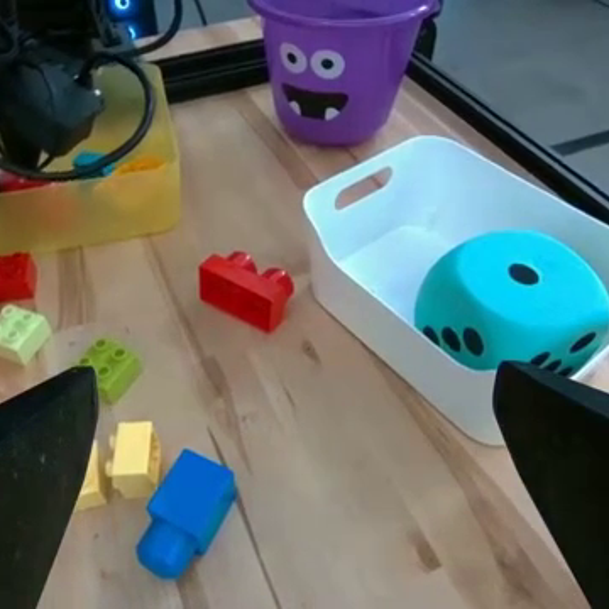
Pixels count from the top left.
To shove the white tray seen at (450, 197) toward the middle of the image, which side of it do you press on, right or left? Right.
Would cropping away the right half of this picture keep the part of the white tray seen at (450, 197) in view? No.
Should the camera pan right to bring the small blue block seen at (190, 501) to the centre of the shot? No.
